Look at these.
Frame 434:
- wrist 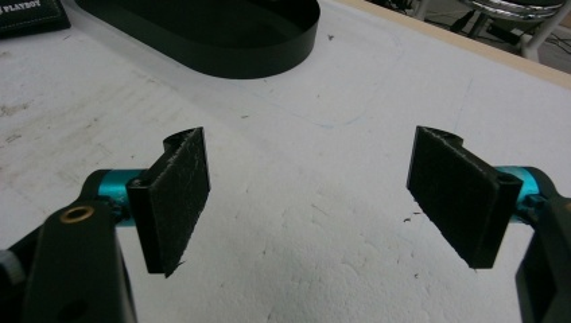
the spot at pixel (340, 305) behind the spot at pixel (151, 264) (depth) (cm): 7.4
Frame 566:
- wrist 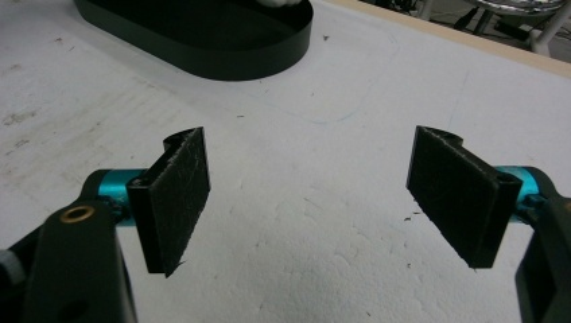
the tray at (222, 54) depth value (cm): 24.1
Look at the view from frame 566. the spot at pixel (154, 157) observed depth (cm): 20.6
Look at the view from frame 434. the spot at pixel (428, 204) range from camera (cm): 10.2
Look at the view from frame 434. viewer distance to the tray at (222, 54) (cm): 23.6
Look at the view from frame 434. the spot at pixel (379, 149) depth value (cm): 21.8
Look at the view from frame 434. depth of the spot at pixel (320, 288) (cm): 15.6
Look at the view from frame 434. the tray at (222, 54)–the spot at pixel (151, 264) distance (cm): 19.6
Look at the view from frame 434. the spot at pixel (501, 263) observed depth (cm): 17.2
